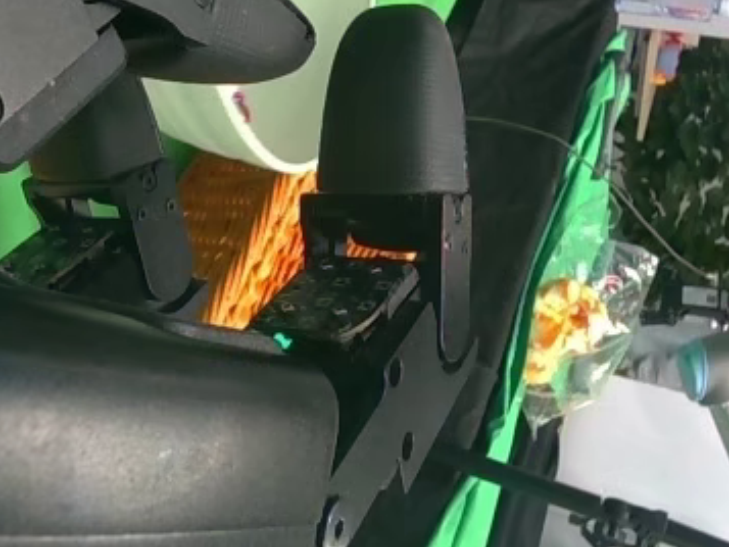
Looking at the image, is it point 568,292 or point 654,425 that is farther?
point 654,425

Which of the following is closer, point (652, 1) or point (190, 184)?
point (190, 184)

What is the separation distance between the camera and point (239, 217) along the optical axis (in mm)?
367

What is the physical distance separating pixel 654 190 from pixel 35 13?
4.042 metres

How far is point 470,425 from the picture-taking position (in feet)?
3.055

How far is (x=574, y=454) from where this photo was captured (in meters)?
1.898

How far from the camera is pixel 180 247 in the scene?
18.5 centimetres

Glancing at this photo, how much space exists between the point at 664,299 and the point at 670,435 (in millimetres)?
784

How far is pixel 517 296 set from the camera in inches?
39.42

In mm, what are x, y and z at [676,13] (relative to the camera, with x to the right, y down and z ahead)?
(475, -396, 1179)

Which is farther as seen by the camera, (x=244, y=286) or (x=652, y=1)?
(x=652, y=1)

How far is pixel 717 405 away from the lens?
1.521 meters

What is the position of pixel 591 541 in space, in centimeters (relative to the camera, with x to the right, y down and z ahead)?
(39.0, 46.0, 141.4)

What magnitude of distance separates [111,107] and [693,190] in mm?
4074

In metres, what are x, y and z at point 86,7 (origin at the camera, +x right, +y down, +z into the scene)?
(-0.039, -0.038, 0.108)

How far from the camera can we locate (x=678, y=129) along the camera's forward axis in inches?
151.23

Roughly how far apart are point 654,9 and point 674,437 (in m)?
1.073

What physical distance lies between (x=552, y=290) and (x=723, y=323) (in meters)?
0.329

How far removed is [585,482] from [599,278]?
0.963 m

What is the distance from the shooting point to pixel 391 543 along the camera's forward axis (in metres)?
0.868

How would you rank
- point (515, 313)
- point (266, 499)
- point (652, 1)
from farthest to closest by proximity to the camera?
point (652, 1) > point (515, 313) > point (266, 499)

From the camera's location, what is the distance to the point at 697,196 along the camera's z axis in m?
3.866

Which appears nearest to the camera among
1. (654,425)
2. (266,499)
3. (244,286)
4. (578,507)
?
(266,499)
